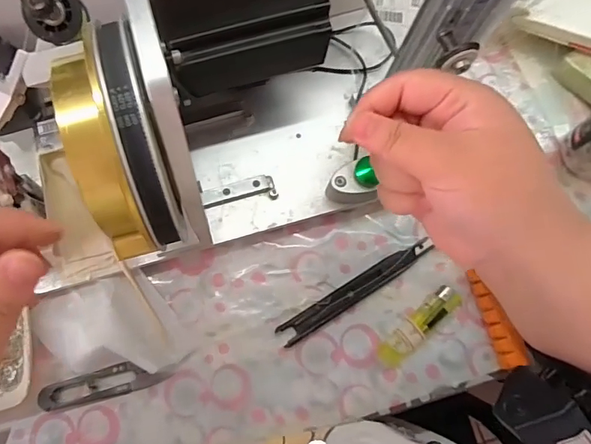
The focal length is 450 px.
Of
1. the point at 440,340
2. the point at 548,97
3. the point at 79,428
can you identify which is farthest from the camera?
the point at 548,97

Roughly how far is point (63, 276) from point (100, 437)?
126mm

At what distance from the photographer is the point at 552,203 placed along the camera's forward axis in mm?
221

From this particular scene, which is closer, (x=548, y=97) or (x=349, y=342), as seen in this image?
(x=349, y=342)

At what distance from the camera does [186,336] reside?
0.345m

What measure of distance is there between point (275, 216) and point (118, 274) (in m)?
0.136

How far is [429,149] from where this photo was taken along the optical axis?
0.220 m

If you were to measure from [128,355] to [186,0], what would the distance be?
0.267 metres

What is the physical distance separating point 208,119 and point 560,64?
0.321 metres

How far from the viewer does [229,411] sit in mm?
341

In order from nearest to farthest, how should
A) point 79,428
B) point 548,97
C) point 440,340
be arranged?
point 79,428 → point 440,340 → point 548,97

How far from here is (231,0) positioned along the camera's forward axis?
34.9cm

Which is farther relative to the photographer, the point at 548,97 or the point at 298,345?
the point at 548,97

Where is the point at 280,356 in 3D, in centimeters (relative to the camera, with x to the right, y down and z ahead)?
(-1.3, 10.7, 36.0)

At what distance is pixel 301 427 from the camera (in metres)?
0.346

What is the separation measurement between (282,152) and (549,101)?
0.813 feet

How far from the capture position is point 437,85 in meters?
0.232

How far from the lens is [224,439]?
334 millimetres

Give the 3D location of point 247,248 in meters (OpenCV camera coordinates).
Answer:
(-0.040, 0.022, 0.373)

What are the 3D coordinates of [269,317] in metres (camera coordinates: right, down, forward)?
(-0.022, 0.077, 0.366)

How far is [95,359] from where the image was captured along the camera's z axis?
12.53 inches

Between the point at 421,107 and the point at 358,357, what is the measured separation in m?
0.208

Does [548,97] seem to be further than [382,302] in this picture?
Yes
